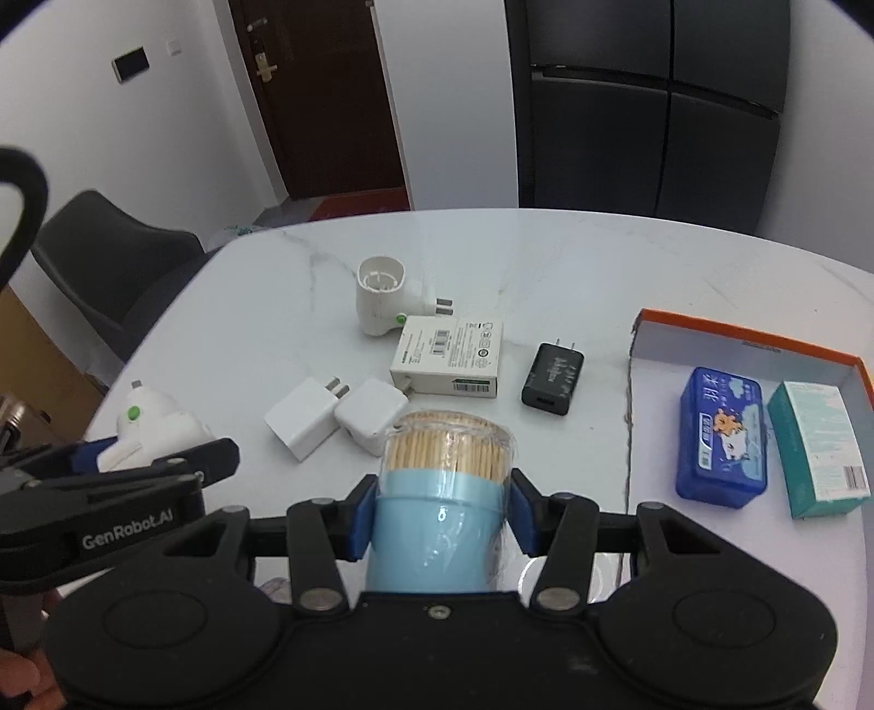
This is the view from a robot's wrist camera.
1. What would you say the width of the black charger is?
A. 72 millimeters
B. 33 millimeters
B
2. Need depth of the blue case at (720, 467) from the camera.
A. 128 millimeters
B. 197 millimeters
B
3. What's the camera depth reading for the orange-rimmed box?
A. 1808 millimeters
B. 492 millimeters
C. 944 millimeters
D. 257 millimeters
D
